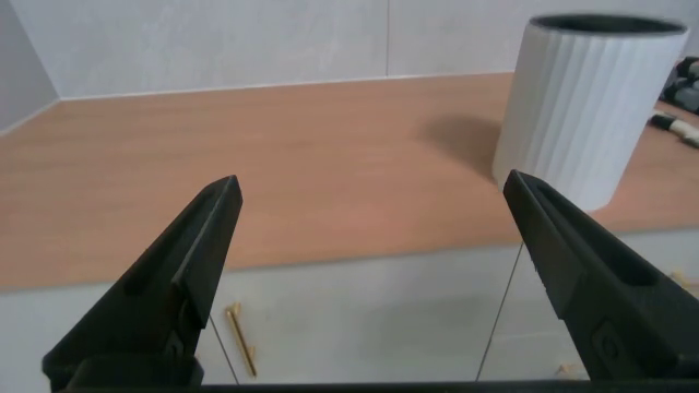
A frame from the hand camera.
<question>Which is closest to the camera between the holder at [585, 104] and the point at [117, 98]?
Options: the holder at [585, 104] | the point at [117, 98]</question>
<answer>the holder at [585, 104]</answer>
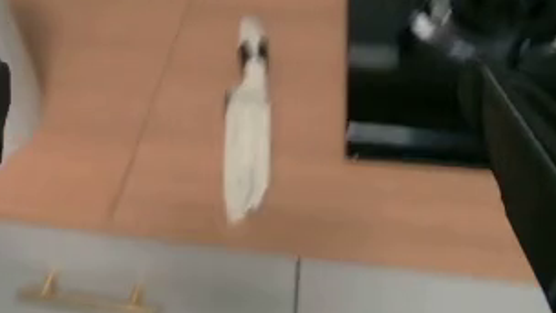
<question>Which is closest to the camera between the point at [291, 231] and the point at [185, 306]?
Options: the point at [185, 306] | the point at [291, 231]</question>
<answer>the point at [291, 231]</answer>
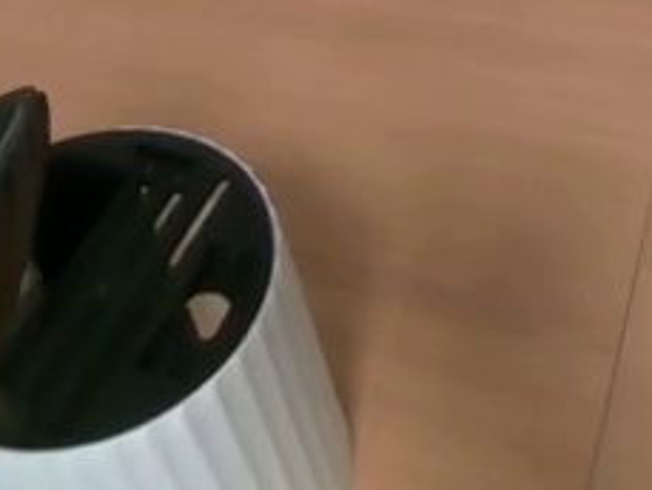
<question>Which is closest to the camera between the point at [456, 115] and the holder at [197, 423]?
Options: the point at [456, 115] | the holder at [197, 423]</question>
<answer>the holder at [197, 423]</answer>
